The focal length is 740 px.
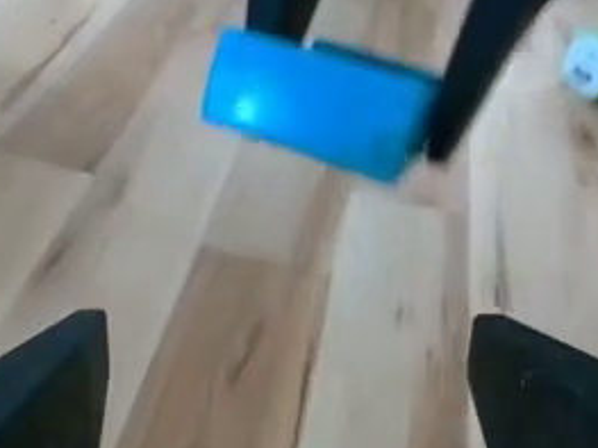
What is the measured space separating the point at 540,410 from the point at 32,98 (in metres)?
0.244

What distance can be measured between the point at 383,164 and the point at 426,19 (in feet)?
1.009

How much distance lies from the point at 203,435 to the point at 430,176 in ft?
0.482

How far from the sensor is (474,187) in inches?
11.45

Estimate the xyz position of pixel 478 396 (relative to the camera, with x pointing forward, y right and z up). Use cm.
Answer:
(10.8, 2.5, -2.5)

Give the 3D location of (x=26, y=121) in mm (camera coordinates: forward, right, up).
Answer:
(270, -103, 39)

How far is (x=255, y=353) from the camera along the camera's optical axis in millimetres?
210

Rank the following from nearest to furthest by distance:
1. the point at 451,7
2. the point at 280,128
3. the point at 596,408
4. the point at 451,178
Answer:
the point at 596,408 → the point at 280,128 → the point at 451,178 → the point at 451,7

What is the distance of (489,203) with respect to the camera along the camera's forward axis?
0.285m

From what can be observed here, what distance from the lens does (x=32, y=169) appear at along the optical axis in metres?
0.251

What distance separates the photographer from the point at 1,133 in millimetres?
262

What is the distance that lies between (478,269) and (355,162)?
155mm

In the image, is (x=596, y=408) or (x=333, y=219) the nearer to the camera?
(x=596, y=408)

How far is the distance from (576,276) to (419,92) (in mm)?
174

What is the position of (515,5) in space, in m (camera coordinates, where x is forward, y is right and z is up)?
(0.132, 0.037, 0.038)

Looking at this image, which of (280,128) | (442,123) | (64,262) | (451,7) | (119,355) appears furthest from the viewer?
(451,7)

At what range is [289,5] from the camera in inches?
5.55

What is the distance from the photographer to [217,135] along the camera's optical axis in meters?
0.286

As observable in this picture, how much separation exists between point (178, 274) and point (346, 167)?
0.125 meters

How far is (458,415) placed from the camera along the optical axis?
20.9cm

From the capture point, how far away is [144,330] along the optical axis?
0.208m

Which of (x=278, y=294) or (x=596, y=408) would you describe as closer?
(x=596, y=408)

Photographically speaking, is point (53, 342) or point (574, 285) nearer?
point (53, 342)
